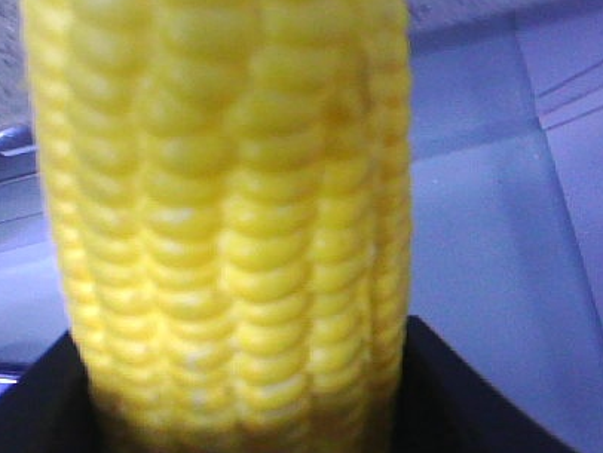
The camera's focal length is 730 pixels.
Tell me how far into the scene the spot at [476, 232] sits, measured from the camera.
45.7 inches.
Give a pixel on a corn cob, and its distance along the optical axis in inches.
[226, 149], 2.9 inches
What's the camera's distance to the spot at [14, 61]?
9.2 inches.
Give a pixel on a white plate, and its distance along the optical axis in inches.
This photo doesn't show any white plate.
